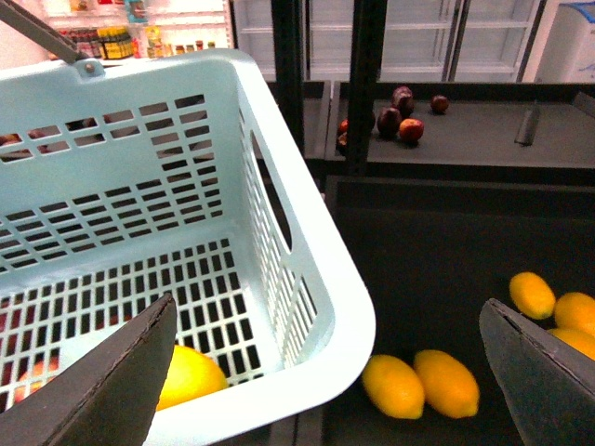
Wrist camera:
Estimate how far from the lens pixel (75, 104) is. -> 28.7 centimetres
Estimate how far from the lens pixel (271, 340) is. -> 34.0 centimetres
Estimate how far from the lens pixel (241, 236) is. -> 40.8 centimetres
